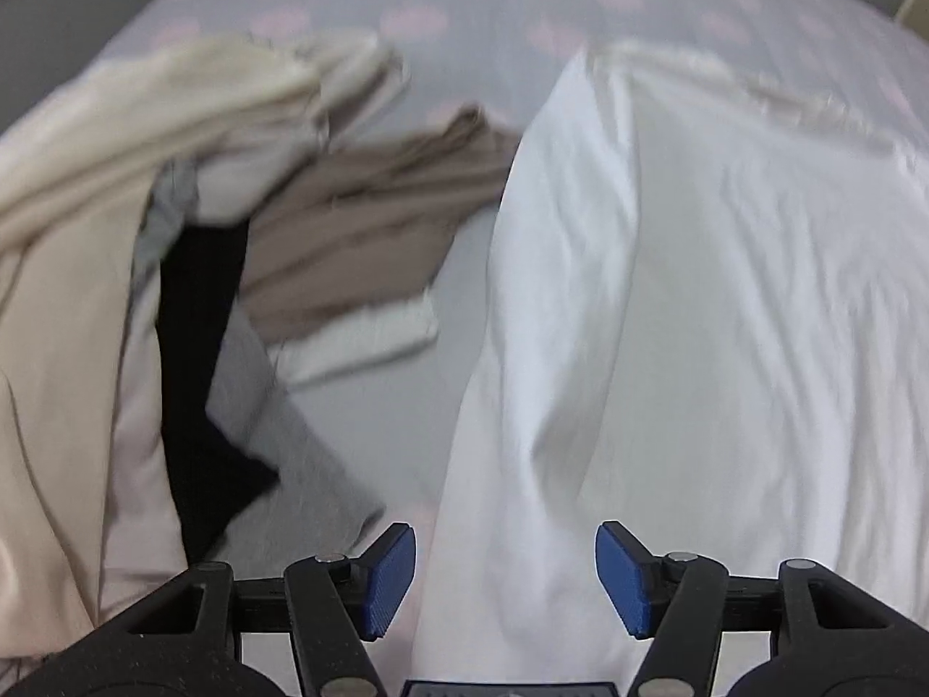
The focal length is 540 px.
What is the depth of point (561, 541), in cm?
24.5
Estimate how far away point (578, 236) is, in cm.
30.9
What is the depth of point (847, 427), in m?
0.30
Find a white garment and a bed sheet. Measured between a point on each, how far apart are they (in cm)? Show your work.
White garment: pixel (359, 339), depth ~ 29.2 cm
Bed sheet: pixel (488, 9), depth ~ 44.4 cm
Offset across the image ~ 37.6 cm
Depth offset = 44.4 - 29.2 = 15.2 cm
Straight-line distance = sqrt(offset across the image**2 + depth offset**2) = sqrt(37.6**2 + 15.2**2) = 40.6 cm
